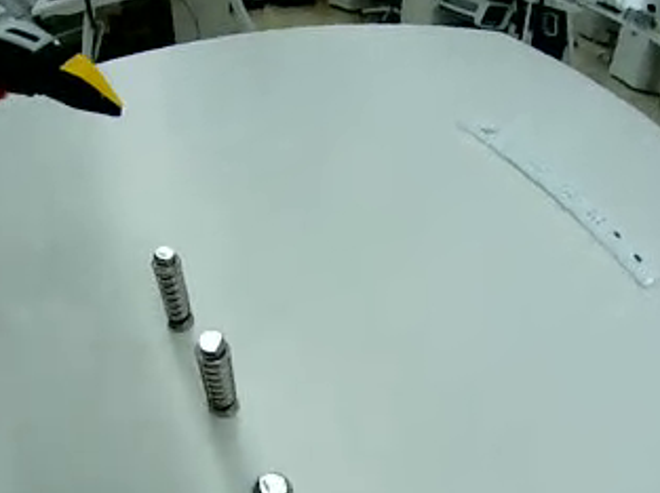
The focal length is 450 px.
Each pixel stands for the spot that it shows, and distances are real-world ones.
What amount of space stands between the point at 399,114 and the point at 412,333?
0.326 metres

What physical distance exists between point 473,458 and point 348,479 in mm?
72

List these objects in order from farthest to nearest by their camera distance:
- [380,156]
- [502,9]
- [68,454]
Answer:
[502,9]
[380,156]
[68,454]

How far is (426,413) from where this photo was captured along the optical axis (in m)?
0.233

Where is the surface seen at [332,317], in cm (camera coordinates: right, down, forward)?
(0.2, 4.4, 27.9)

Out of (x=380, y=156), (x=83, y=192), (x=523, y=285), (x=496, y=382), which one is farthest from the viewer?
(x=380, y=156)

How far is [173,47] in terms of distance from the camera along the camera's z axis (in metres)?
0.713

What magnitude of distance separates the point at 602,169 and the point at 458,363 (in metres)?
0.415

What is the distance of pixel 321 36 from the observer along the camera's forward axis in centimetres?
77.2

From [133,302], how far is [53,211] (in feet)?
0.502

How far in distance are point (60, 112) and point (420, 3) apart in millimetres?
3709

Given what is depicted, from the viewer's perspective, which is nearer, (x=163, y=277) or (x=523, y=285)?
(x=163, y=277)

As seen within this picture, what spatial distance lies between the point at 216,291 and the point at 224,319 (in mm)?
24

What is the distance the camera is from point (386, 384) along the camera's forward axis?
246 mm

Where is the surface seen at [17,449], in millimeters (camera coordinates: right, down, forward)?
(-172, 110, 182)

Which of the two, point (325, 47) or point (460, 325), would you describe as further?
point (325, 47)

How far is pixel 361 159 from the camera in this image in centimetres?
42.9

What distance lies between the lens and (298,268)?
1.013 feet

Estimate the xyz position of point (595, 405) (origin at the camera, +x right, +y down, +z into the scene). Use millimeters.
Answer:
(183, 94, 246)

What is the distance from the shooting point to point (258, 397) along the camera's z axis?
0.231 m

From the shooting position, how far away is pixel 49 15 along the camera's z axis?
154.0 cm

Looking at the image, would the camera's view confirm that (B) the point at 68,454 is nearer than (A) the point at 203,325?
Yes

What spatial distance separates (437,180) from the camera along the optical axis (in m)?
0.415
